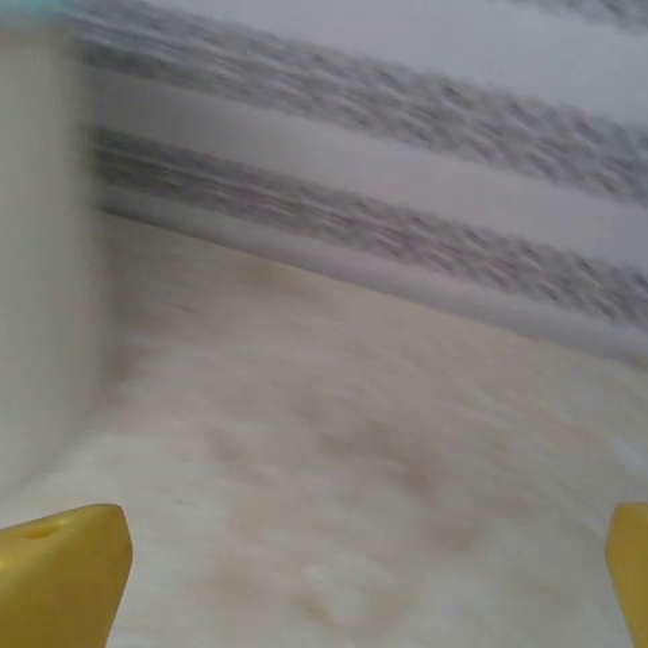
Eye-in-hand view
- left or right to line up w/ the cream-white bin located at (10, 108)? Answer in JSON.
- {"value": "left"}
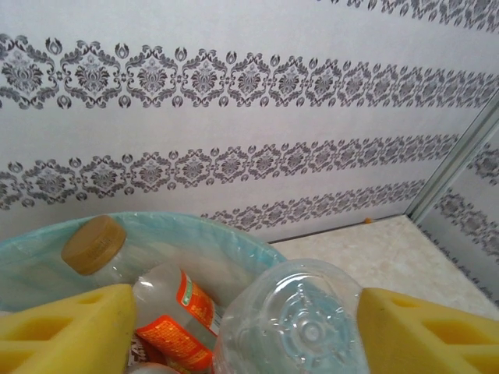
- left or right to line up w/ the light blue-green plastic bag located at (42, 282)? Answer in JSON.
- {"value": "left"}
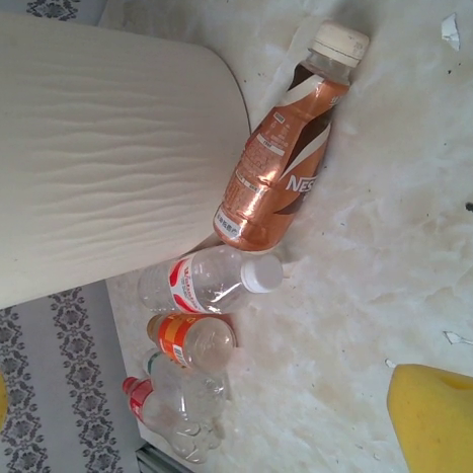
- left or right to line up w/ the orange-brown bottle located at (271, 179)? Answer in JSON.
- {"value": "right"}
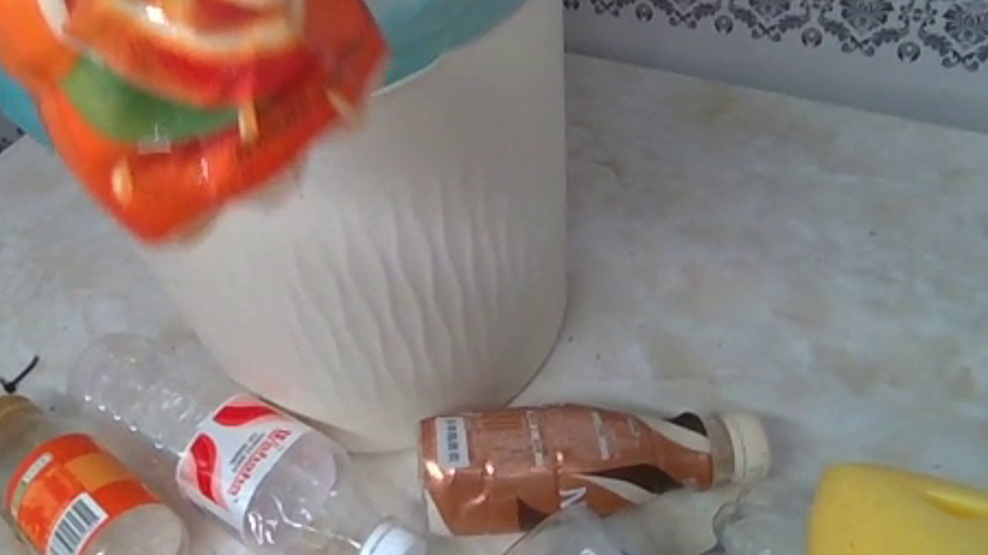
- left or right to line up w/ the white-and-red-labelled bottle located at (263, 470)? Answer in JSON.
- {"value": "left"}
